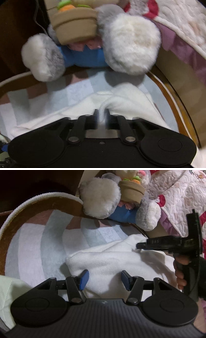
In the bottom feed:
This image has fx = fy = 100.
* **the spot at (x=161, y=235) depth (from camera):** 16.2 inches.
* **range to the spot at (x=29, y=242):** 5.7 inches.
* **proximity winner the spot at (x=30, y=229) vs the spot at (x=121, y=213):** The spot at (x=30, y=229).
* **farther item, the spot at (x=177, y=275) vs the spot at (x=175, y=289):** The spot at (x=177, y=275).
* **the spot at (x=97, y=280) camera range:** 5.4 inches.
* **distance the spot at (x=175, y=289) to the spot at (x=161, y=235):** 16.8 inches.
